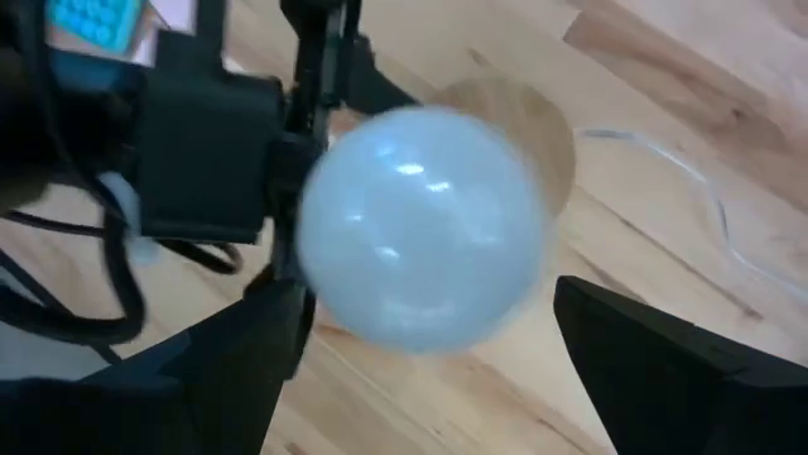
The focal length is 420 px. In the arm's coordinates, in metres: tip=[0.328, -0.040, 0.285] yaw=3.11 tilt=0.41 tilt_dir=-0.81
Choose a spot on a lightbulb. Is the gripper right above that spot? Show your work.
Lightbulb: pixel (423, 228)
Spot straight below the gripper: (442, 297)
Offset right in the picture ≈ -0.002 m
Offset up in the picture ≈ 0.020 m
Picture right, in the arm's axes = (cos(yaw), sin(yaw)) = (cos(3.11), sin(3.11)) = (-1.000, 0.032)
Picture up, in the arm's axes = (-sin(yaw), cos(yaw)) = (-0.032, -1.000)
Move = offset right * picture right + offset up * picture up = -0.002 * (-1.000, 0.032) + 0.020 * (-0.032, -1.000) = (0.001, -0.020) m
New position = tip + move = (0.328, -0.040) + (0.001, -0.020) = (0.329, -0.060) m
Length of the move = sqrt(0.001^2 + (-0.020)^2) = 0.02002 m
Lined up (within 0.02 m)? 0.02002 >= 0.02, so no
